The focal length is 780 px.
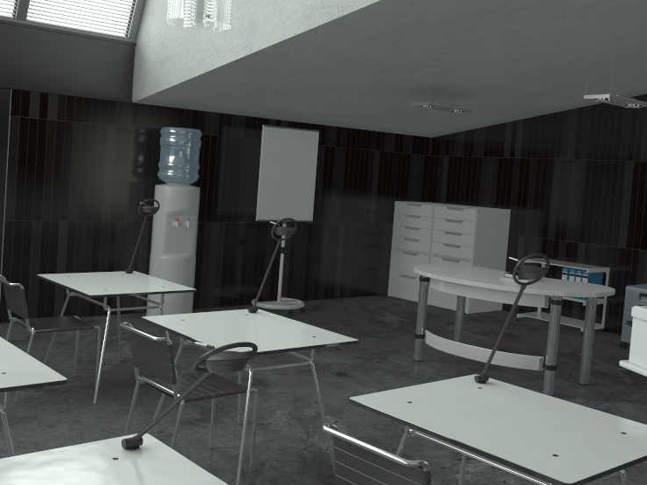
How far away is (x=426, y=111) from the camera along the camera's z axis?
26.3 ft

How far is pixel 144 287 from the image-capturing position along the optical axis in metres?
4.92

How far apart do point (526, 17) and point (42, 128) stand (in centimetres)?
414

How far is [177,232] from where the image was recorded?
282 inches

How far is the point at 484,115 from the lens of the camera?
837cm

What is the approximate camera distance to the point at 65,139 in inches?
269

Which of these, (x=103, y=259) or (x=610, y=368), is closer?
(x=610, y=368)

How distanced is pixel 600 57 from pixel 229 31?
2936mm

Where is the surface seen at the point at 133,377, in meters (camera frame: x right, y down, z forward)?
(-1.27, 0.90, 5.27)

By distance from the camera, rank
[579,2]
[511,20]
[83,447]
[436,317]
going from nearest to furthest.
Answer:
[83,447]
[579,2]
[511,20]
[436,317]

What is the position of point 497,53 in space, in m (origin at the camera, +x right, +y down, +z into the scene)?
(1.34, -1.45, 5.87)

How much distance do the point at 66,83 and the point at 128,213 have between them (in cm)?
130

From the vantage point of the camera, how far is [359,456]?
2.29 m

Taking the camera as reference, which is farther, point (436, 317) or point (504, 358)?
point (436, 317)

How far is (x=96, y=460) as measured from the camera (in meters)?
2.08

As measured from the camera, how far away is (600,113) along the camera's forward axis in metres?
7.87

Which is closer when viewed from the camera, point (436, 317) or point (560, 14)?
point (560, 14)

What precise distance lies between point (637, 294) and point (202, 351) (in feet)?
12.8

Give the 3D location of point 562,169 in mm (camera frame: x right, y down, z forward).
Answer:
(2572, -780, 8228)

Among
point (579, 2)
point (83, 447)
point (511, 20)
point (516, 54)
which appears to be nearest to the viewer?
point (83, 447)

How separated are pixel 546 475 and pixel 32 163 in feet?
18.6

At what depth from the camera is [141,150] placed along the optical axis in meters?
7.29

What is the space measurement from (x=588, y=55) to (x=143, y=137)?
4.03 m
